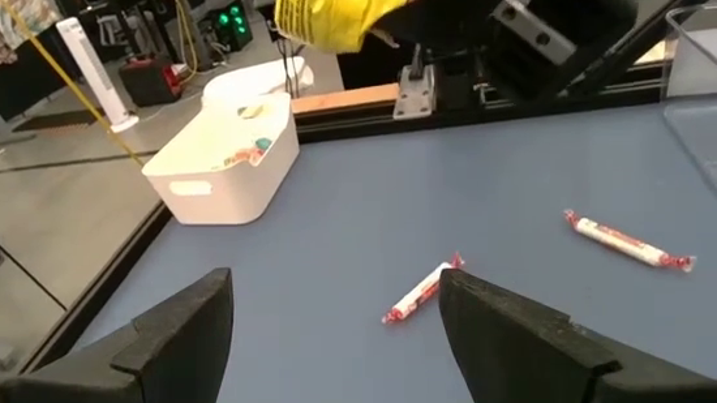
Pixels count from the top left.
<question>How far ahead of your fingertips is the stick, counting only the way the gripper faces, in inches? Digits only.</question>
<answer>7.9</answer>
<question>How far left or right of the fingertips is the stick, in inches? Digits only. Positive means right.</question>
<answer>3.3</answer>
